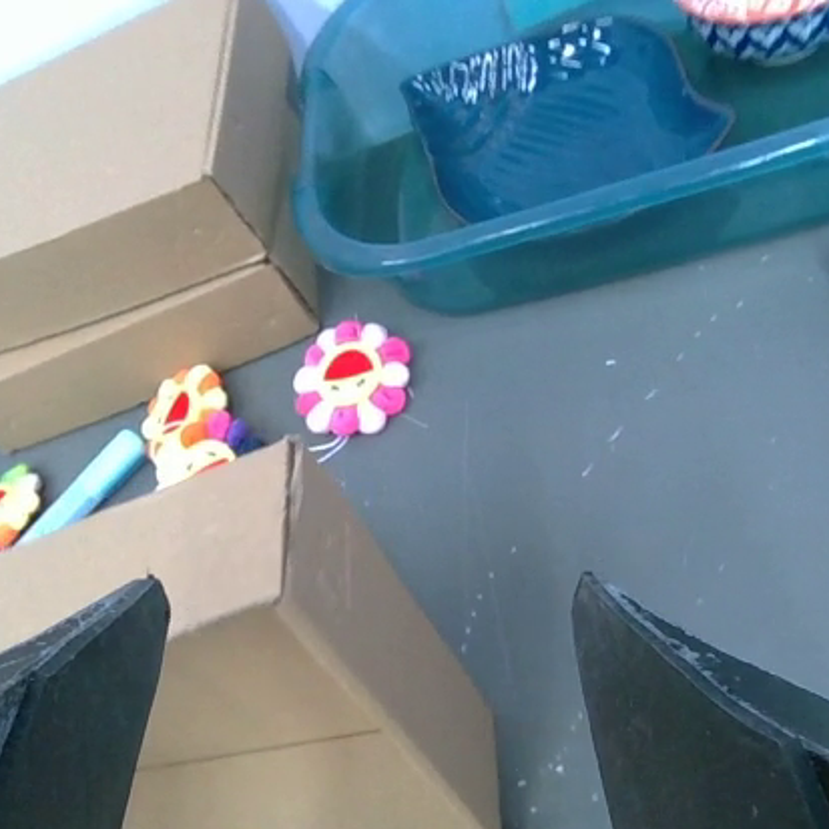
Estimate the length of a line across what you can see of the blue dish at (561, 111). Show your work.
Physical span: about 15.1 cm
Edges: (428, 157), (683, 72)
Span in pixels = sqrt((683 - 428)^2 + (157 - 72)^2) = 269 px
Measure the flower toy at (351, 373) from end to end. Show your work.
Physical span: about 6.9 cm
Edges: (348, 437), (354, 322)
Span in pixels = sqrt((354 - 348)^2 + (437 - 322)^2) = 115 px
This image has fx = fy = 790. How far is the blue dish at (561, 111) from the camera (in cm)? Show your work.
Distance from the camera = focal length * physical span / span in pixels = 790 * 15.1 / 269 = 44.3 cm
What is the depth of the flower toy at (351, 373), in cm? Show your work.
Distance from the camera = focal length * physical span / span in pixels = 790 * 6.9 / 115 = 47.4 cm
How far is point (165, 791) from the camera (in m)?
0.397
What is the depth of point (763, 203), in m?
0.363
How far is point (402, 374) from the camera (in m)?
0.437
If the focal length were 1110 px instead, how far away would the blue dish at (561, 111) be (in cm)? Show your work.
Distance from the camera = focal length * physical span / span in pixels = 1110 * 15.1 / 269 = 62.3 cm
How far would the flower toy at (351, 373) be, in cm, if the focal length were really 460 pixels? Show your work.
Distance from the camera = focal length * physical span / span in pixels = 460 * 6.9 / 115 = 27.6 cm
